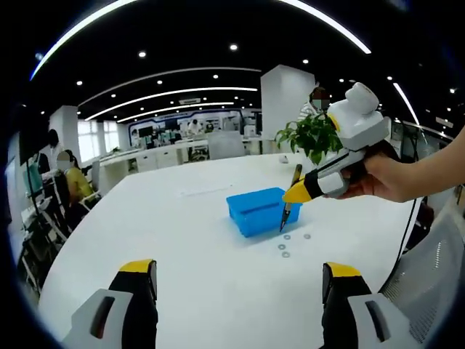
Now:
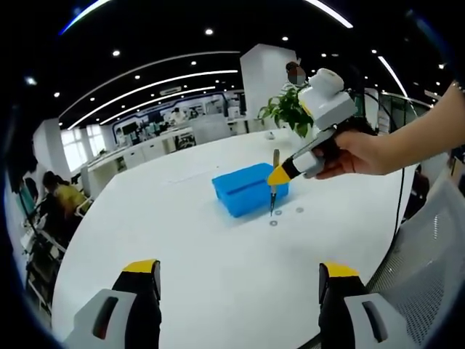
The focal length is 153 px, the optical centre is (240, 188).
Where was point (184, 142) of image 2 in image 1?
[198, 154]
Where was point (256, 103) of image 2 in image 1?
[272, 124]
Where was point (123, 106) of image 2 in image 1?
[142, 108]
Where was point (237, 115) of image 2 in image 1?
[253, 134]
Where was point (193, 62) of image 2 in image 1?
[215, 76]
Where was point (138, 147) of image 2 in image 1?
[152, 152]
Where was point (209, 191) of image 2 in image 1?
[222, 209]
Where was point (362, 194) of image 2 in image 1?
[368, 225]
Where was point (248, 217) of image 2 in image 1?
[258, 239]
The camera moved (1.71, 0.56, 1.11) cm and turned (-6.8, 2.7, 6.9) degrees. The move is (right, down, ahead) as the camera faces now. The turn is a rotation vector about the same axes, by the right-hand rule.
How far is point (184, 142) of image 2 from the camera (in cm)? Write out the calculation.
Match in image 1: (198, 154)
Lens distortion: small
With the camera's turn undone = (198, 154) rotated by (6.8, -2.7, -6.9) degrees = (184, 140)
Disparity in y = 140 - 142 = -2 px, too small to triangulate
Estimated depth ~ 436.8 cm
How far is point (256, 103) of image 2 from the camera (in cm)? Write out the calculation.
Match in image 1: (272, 124)
Lens distortion: too large to triangulate
Estimated depth ~ 311.4 cm
